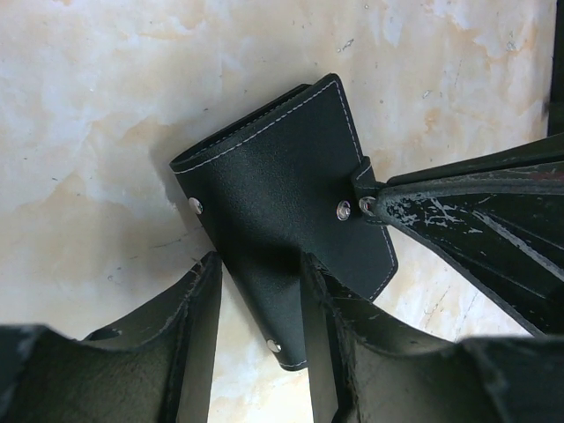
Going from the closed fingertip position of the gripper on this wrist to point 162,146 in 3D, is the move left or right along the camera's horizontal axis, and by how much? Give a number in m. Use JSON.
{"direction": "left", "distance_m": 0.034}

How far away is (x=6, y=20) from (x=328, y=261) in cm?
13.7

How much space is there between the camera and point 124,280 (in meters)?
0.132

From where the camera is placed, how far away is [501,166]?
0.413 feet

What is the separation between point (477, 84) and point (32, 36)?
0.754 feet

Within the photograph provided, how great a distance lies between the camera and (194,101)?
0.136 m

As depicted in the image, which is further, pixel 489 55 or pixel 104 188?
pixel 489 55

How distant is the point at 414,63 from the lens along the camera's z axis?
0.199 metres

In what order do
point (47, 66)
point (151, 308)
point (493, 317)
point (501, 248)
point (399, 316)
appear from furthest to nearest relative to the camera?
point (493, 317)
point (399, 316)
point (501, 248)
point (47, 66)
point (151, 308)

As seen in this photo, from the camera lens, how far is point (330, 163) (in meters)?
0.153

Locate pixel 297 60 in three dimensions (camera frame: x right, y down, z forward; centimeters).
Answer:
(0.6, -6.3, 15.9)

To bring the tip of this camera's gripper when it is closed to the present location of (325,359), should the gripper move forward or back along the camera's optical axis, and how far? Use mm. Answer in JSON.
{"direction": "back", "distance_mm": 60}

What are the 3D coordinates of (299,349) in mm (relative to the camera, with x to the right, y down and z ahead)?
(7, 60, 166)

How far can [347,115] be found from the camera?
0.504ft

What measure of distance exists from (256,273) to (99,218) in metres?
0.060

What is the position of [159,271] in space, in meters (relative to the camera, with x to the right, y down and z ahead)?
(-0.046, 0.022, 0.139)

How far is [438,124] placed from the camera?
0.718ft

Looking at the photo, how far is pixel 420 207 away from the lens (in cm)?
14.0

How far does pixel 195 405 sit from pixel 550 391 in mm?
78

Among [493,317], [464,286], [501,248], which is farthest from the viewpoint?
[493,317]

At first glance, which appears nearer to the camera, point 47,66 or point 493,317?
point 47,66

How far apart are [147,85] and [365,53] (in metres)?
0.104

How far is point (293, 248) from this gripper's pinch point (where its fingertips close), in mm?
14

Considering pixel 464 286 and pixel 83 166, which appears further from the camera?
pixel 464 286

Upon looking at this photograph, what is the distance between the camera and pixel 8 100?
4.12 inches

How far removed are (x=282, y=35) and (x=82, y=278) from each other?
118 millimetres

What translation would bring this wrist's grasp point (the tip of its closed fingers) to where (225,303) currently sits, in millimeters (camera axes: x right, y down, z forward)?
(-15, 19, 10)
